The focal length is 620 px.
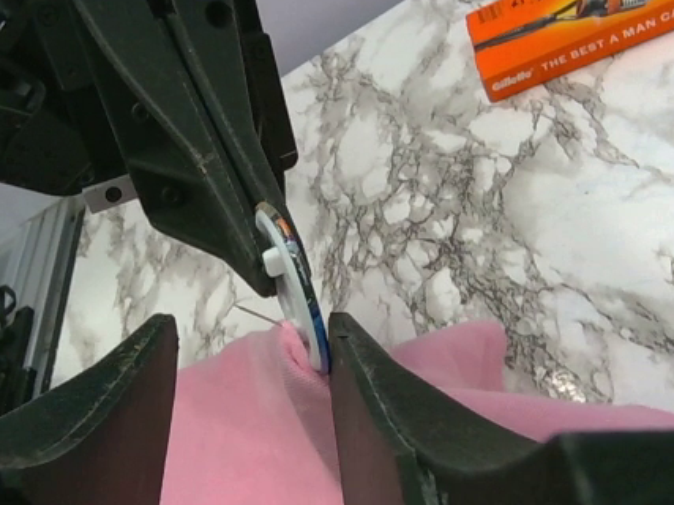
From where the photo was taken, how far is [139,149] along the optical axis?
0.197 m

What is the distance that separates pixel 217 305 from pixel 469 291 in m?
0.215

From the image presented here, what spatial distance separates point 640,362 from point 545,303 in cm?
6.0

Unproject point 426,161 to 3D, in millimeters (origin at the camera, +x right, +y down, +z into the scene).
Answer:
(69, -71, 490)

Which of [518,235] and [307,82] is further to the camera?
[307,82]

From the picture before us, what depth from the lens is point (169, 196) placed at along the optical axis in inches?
8.17

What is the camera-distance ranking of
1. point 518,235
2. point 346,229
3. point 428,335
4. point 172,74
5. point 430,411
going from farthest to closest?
point 346,229 > point 518,235 > point 428,335 > point 172,74 > point 430,411

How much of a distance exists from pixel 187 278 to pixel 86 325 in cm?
12.5

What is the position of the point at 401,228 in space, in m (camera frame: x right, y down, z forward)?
(0.046, -0.018, 0.460)

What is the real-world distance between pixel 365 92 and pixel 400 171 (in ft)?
0.429

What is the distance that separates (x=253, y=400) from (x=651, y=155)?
0.298m

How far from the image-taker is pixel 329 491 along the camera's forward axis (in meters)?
0.356

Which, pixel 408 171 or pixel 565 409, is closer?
pixel 565 409

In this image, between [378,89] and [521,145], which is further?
[378,89]

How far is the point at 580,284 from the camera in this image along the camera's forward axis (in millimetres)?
363

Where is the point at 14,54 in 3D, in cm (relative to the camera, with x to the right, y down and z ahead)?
(-14.6, -9.0, 26.5)

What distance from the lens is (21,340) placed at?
618mm

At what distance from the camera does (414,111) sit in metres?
0.537

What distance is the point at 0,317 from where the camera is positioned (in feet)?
2.084

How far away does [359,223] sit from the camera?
48.4cm

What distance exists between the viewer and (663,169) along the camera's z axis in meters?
0.384

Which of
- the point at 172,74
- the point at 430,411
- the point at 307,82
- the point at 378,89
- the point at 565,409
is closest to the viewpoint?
the point at 430,411

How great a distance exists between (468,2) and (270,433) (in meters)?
0.439
